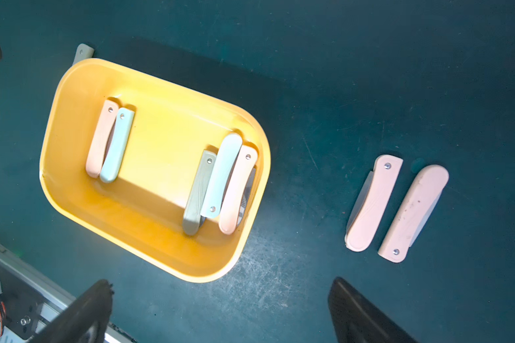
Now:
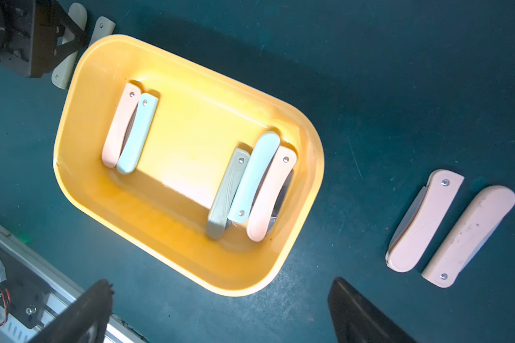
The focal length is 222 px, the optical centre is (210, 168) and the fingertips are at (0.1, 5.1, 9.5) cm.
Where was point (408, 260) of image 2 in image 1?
[363, 239]
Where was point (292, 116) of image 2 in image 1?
[246, 118]
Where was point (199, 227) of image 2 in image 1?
[176, 226]
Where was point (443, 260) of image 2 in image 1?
[393, 237]
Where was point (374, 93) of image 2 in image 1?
[320, 93]
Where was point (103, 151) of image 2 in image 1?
[87, 163]
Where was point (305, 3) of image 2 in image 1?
[255, 20]
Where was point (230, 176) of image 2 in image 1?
[200, 176]
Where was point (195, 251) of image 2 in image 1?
[174, 248]
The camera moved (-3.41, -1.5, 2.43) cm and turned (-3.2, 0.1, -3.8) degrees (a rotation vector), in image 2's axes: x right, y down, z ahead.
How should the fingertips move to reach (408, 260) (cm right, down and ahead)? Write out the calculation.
In image 1: (363, 239)
Lens distortion: small
With the camera's turn undone = (363, 239) rotated by (3.2, -0.1, 3.8) degrees = (355, 235)
Shift in x = 355 - 408 = -53 px
Pixels from centre = 355 - 210 = 145 px
Depth = (focal length * move right - pixels from centre * move ahead) / shift = (222 * (-3.41) - 145 * 2.43) / (-53) = (-757.02 - 352.35) / (-53) = -1109.37 / (-53) = 20.9 cm
Right of the camera: about 18.6 cm
Down from the camera: about 8.1 cm
Offset = (right, down, depth) - fingertips = (18.6, 8.1, 20.9) - (0.1, 5.1, 9.5) = (18.5, 3.0, 11.4) cm
Between the fingers? no
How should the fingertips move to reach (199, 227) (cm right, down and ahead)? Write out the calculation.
In image 1: (176, 226)
Lens distortion: small
With the camera's turn undone = (176, 226) rotated by (3.2, -0.1, 3.8) degrees = (173, 211)
Shift in x = 173 - 199 = -26 px
Pixels from centre = 173 - 210 = -37 px
Depth = (focal length * move right - pixels from centre * move ahead) / shift = (222 * (-3.41) - (-37) * 2.43) / (-26) = (-757.02 - (-89.91)) / (-26) = -667.11 / (-26) = 25.7 cm
Right of the camera: about -1.4 cm
Down from the camera: about 6.3 cm
Offset = (right, down, depth) - fingertips = (-1.4, 6.3, 25.7) - (0.1, 5.1, 9.5) = (-1.5, 1.2, 16.2) cm
Between the fingers? no
